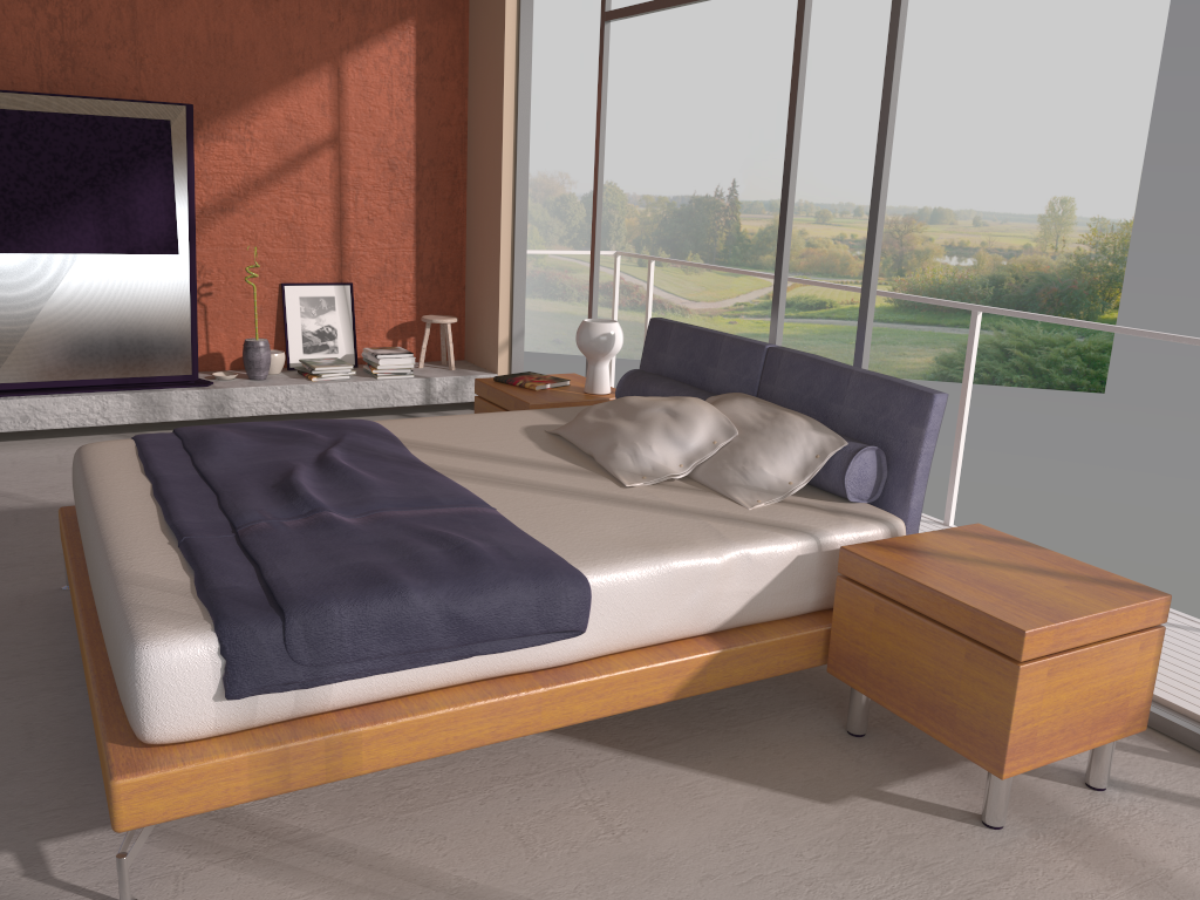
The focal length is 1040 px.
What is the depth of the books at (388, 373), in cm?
673.8
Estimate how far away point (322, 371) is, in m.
6.558
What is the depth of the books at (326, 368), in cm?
655.1
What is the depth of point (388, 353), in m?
6.697
